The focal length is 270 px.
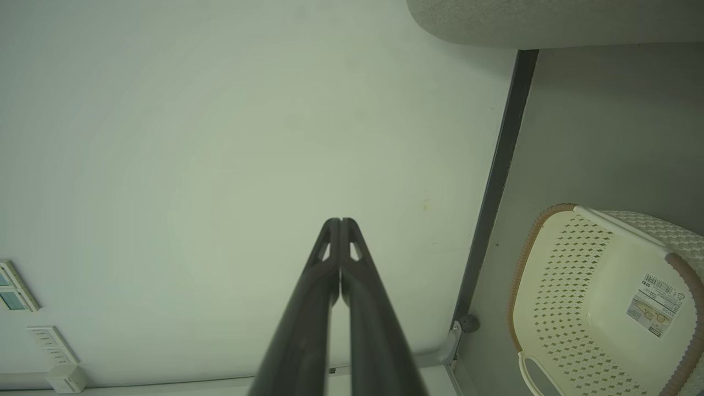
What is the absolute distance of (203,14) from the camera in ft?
1.496

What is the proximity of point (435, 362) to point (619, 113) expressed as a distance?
0.930m

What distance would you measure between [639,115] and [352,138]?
485 mm

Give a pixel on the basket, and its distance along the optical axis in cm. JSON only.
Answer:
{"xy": [605, 308], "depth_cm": 46.1}

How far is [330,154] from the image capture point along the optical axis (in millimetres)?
615

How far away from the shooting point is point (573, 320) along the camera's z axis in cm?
50.1

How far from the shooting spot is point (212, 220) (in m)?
0.652

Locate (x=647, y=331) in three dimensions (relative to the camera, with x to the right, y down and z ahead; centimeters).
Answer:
(46.1, 17.5, 39.4)

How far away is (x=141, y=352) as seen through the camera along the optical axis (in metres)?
0.834

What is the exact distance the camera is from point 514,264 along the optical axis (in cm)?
70.0

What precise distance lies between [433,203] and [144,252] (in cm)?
74.2

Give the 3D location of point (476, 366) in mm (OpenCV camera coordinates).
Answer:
(430, 503, 917)

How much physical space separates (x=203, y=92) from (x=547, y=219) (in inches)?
25.32

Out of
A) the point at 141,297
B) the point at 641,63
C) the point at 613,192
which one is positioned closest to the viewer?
the point at 641,63

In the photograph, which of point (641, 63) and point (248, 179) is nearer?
point (641, 63)

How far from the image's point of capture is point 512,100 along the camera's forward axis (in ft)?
1.974

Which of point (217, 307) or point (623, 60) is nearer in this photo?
point (623, 60)

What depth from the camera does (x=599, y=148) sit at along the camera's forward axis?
17.92 inches
